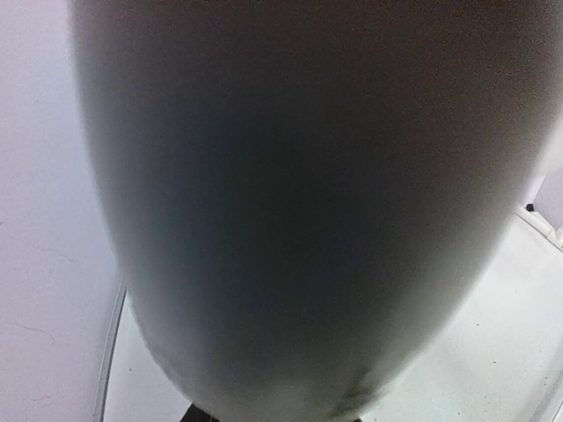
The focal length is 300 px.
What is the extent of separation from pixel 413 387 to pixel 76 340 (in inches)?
17.34

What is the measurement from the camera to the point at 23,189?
218mm

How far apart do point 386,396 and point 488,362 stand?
187mm

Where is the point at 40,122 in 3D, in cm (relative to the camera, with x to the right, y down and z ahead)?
(-24.6, -8.7, 24.1)

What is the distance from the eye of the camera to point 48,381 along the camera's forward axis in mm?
211

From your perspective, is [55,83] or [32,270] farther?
[55,83]

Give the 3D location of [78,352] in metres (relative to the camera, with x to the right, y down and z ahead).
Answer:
(-0.241, 0.182, 0.285)

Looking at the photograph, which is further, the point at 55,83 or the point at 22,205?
the point at 55,83

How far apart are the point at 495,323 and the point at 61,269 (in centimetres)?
65.0

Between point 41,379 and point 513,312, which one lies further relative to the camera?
point 513,312

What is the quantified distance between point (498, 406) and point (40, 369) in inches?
22.65

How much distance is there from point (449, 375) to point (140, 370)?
43.4 centimetres

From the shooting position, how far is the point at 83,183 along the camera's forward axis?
34.8 cm

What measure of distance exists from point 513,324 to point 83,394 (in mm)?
669

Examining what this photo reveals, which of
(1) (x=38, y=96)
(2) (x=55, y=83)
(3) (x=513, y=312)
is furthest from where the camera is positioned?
(3) (x=513, y=312)

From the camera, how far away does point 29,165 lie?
22.7 cm

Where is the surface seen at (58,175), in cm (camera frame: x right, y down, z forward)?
(-24.9, -3.5, 28.4)

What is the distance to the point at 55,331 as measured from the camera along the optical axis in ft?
0.814

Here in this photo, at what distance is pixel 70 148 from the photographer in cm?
31.1

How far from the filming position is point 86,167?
35.6 cm

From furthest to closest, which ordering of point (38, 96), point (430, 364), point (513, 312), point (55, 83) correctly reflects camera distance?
point (513, 312) → point (430, 364) → point (55, 83) → point (38, 96)

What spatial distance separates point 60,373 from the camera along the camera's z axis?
23.5 cm

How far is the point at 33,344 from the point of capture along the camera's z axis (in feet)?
0.671
